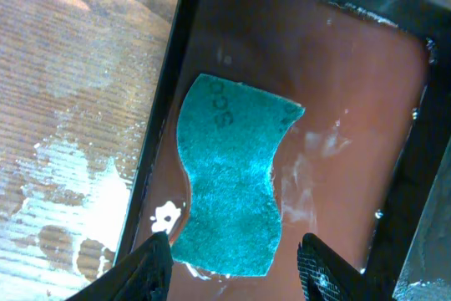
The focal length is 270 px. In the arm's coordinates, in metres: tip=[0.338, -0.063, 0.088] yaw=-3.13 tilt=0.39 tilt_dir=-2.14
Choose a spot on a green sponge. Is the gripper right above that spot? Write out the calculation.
Green sponge: at (235, 121)
Where the gripper would land: (207, 191)
Error right in the picture ≈ 0.016 m
Error up in the picture ≈ 0.042 m
Picture right, in the arm's axes = (cos(yaw), sin(yaw)) = (cos(-3.13), sin(-3.13)) = (-1.000, -0.012)
Picture up, in the arm's axes = (-sin(yaw), cos(yaw)) = (0.012, -1.000)
Move = error right × picture right + error up × picture up = 0.016 × (-1.000, -0.012) + 0.042 × (0.012, -1.000) = (-0.015, -0.042) m
Goal = tip + move = (0.338, -0.063) + (-0.015, -0.042) = (0.323, -0.105) m
Distance to move = √((-0.015)² + (-0.042)²) = 0.045 m
Lined up (within 0.02 m)? 0.045 ≥ 0.02, so no
